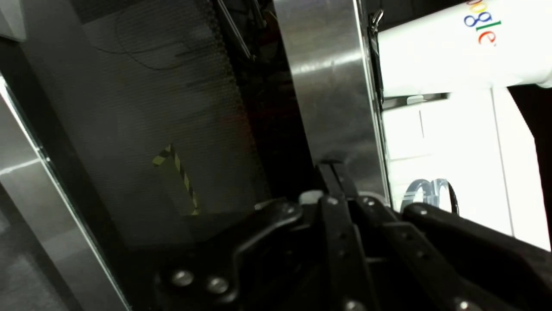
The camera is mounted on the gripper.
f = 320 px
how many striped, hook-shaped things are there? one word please one
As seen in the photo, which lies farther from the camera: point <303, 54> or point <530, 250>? point <303, 54>
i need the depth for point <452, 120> roughly 248 mm
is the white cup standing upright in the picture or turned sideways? turned sideways in the picture
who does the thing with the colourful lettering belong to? the photo can't tell me who owns it.
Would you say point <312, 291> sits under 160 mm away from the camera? yes
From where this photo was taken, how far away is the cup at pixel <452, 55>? roughly 222 mm
